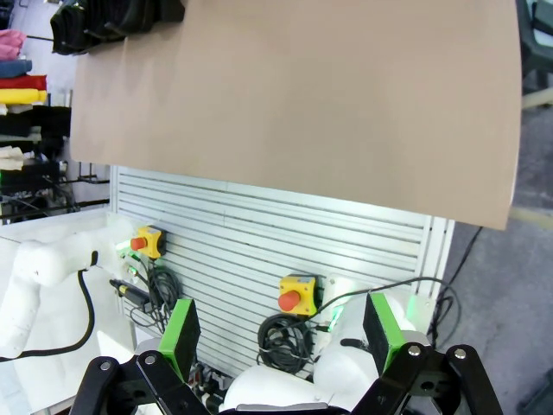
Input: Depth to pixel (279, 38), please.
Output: Approximately 20.1 inches.
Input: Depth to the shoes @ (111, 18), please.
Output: Approximately 21.7 inches.
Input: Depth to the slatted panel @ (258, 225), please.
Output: Approximately 29.6 inches.
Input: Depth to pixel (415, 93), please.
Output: Approximately 16.7 inches.
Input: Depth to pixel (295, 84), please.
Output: Approximately 20.2 inches.
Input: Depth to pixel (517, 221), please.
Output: Approximately 41.3 inches.
